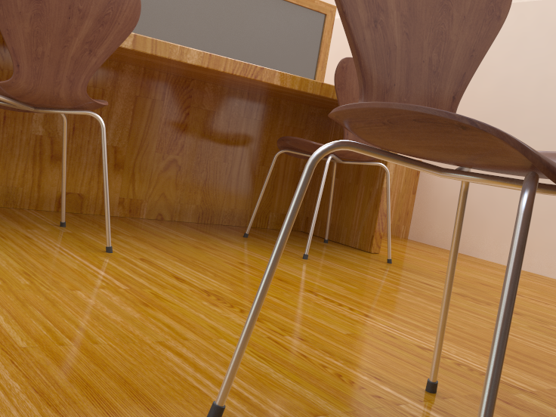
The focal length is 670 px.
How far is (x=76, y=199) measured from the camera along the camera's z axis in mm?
2378

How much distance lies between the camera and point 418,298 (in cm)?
187

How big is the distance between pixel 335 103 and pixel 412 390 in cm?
166

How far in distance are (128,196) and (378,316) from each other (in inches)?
49.8

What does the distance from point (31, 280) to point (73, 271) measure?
0.15m

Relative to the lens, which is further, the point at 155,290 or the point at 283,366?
the point at 155,290

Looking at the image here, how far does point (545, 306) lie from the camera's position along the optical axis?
2109 mm

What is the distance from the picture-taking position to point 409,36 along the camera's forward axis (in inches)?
34.8

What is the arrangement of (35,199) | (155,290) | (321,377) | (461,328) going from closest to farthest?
(321,377)
(155,290)
(461,328)
(35,199)

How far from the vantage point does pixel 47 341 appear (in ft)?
3.28

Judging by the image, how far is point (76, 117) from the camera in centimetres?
233

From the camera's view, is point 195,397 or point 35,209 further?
point 35,209

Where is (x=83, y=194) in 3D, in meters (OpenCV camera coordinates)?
(-0.70, -0.05, 2.39)

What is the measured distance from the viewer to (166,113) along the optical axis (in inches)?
99.7

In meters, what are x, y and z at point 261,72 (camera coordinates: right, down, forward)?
(-0.05, -0.45, 2.22)

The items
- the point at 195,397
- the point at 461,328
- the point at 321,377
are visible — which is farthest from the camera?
the point at 461,328

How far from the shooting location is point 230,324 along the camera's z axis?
127 centimetres

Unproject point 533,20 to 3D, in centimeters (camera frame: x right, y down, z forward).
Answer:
(116, -86, 304)

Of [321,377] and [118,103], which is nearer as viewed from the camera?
[321,377]

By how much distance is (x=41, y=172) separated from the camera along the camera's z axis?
229cm

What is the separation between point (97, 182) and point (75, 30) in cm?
88

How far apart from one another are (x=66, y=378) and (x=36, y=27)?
100 centimetres

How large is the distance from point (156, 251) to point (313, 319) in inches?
25.4
